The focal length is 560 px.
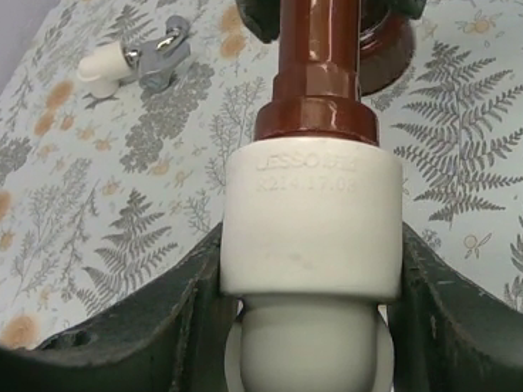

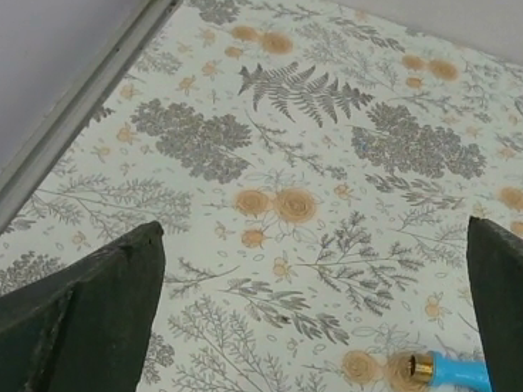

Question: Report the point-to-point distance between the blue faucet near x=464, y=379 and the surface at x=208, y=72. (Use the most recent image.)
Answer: Roughly 0.405 m.

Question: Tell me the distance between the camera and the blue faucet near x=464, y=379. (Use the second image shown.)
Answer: Roughly 0.426 m.

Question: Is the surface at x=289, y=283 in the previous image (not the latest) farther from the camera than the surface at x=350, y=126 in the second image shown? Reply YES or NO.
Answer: NO.

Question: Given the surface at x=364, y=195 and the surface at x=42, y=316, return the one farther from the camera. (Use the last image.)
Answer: The surface at x=364, y=195.

